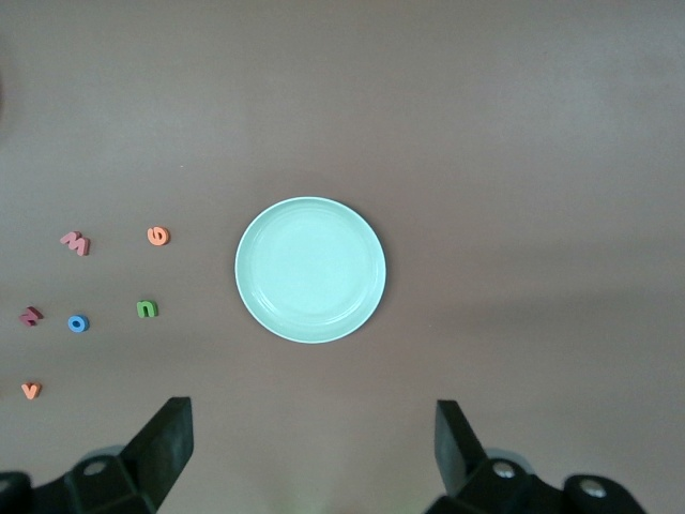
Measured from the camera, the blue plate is 55.9 centimeters away.
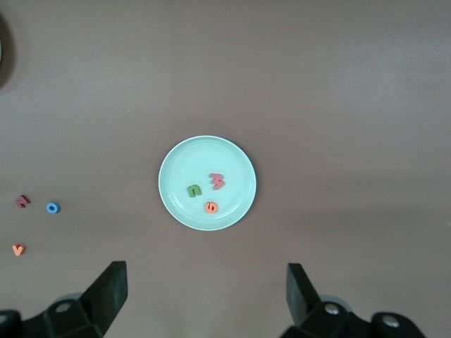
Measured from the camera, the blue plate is 55.9 centimeters away.
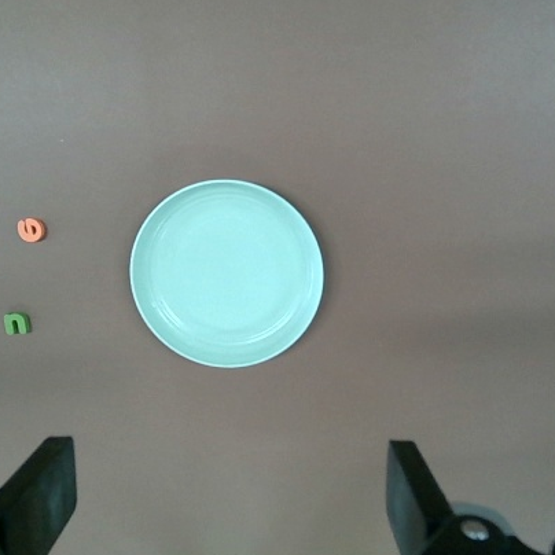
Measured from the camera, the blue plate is 55.9 centimeters away.
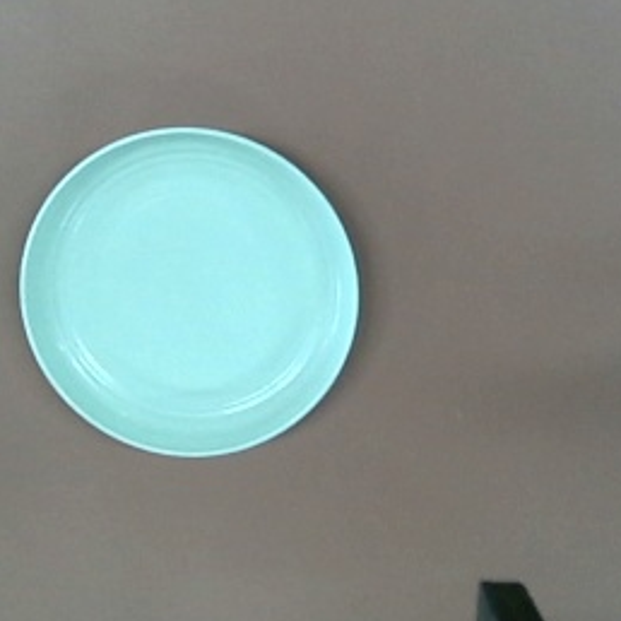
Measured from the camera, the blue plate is 56.0 centimeters away.
